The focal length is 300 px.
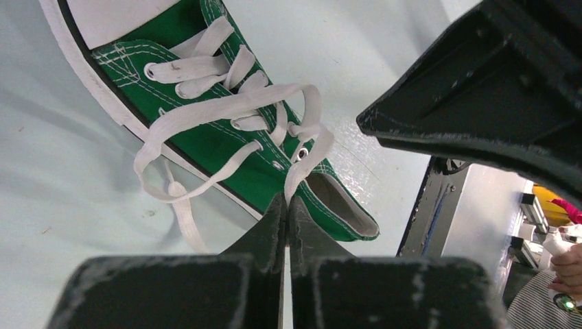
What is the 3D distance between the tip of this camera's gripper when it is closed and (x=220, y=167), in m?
0.059

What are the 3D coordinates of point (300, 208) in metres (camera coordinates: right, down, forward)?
(0.003, 0.018, 0.119)

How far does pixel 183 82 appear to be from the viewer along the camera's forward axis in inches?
6.01

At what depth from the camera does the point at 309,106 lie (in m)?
0.178

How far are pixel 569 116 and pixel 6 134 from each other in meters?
0.248

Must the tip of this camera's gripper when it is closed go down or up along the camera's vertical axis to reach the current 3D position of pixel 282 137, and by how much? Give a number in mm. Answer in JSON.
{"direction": "up", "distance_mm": 34}

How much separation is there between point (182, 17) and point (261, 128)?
0.070m

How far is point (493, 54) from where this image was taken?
0.406 ft

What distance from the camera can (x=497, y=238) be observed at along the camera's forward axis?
0.681m

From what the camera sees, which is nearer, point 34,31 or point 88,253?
point 34,31

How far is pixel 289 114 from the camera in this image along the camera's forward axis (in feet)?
0.596

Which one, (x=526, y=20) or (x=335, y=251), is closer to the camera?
(x=335, y=251)

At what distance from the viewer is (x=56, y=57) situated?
0.510 feet

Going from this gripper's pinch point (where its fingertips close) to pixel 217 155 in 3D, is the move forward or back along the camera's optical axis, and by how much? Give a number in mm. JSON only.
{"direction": "forward", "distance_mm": 34}

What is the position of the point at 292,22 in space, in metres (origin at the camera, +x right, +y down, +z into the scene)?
(-0.001, -0.121, 0.249)

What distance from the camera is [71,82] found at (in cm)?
16.1

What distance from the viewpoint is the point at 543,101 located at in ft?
0.377

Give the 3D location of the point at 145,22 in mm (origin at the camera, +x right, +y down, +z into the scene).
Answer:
(-72, -70, 143)

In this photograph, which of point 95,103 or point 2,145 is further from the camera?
point 95,103

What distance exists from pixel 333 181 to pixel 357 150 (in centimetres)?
12.1

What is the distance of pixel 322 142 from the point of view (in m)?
0.152

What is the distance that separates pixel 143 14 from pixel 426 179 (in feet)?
1.328

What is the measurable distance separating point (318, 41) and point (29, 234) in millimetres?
250

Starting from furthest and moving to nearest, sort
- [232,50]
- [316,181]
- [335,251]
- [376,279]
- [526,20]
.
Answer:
[316,181], [232,50], [526,20], [335,251], [376,279]

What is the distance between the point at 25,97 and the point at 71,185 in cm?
5.0

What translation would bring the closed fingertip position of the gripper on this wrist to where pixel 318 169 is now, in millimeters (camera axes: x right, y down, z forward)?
(19, -15, 53)

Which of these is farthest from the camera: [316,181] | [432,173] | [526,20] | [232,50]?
[432,173]
